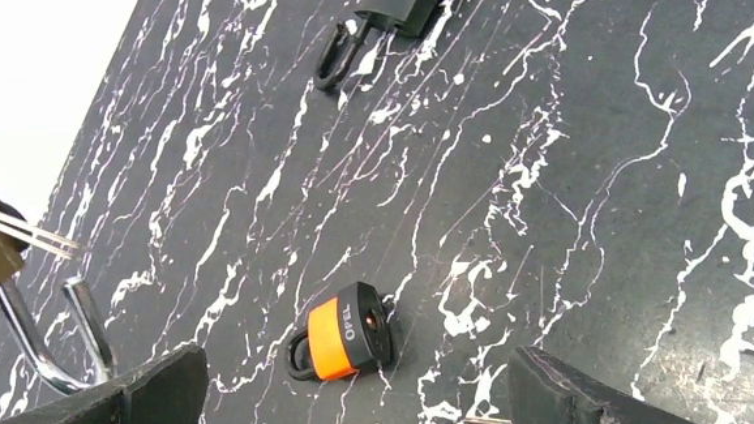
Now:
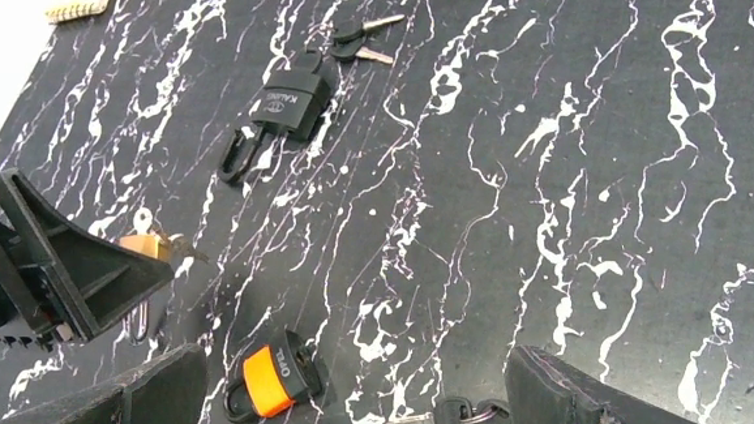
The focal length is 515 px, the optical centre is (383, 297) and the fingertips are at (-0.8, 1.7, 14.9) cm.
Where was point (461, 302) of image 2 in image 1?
[587, 278]
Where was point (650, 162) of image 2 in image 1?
out of view
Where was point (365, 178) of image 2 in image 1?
[484, 91]
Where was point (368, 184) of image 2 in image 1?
[486, 100]
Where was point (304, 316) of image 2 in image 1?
[386, 265]
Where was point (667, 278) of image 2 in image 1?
out of view
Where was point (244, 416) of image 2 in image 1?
[307, 373]
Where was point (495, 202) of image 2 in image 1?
[663, 137]
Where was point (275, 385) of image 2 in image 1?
[338, 348]
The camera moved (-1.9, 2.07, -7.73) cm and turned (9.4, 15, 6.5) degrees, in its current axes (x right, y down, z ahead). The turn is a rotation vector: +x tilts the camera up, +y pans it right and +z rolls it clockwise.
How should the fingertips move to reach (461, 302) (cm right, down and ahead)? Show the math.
Match in image 1: (587, 278)
Lens distortion: small
With the camera's turn undone = (587, 278) rotated by (-9.4, -15, -6.5) degrees = (445, 347)
Disparity in y = 347 - 302 = 45 px
Pixels from centre = 347 - 297 = 50 px
Depth = (focal length · move down - pixels from centre · move ahead) / disparity = (515 · 2.07 - 50 · (-7.73)) / 45 = (1066.05 - (-386.5)) / 45 = 1452.55 / 45 = 32.3 cm
Right of the camera = (x - centre x) · depth / focal length = (461 - 383) · 32.3 / 515 = 4.9 cm
Down from the camera = (y - centre y) · depth / focal length = (302 - 297) · 32.3 / 515 = 0.3 cm
Offset = (right, down, depth) - fingertips = (4.9, 0.3, 32.3) - (-0.8, 1.7, 14.9) = (5.7, -1.4, 17.4) cm
Between the fingers? no
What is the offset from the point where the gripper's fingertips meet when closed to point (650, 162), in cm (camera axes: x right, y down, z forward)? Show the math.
Match in image 1: out of view, so can't triangulate
Estimated depth ≈ 31.0 cm
Right of the camera ≈ 16.3 cm
Down from the camera ≈ -8.2 cm
Offset = (right, down, depth) - fingertips = (16.3, -8.2, 31.0) - (-0.8, 1.7, 14.9) = (17.1, -9.9, 16.1) cm
Between the fingers? no
